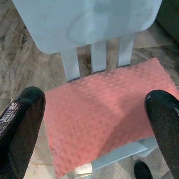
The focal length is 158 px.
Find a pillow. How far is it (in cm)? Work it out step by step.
Position in the image: (110, 108)
Edges: (47, 137), (172, 81)
Apparent span = √((172 − 47)² + (137 − 81)²) = 137 px
Physical span ≈ 39.7 cm
Depth = focal length × physical span / apparent span = 158 × 39.7 / 137 = 45.8 cm
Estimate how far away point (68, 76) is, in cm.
49.3
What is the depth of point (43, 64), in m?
0.944
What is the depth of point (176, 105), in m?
0.078
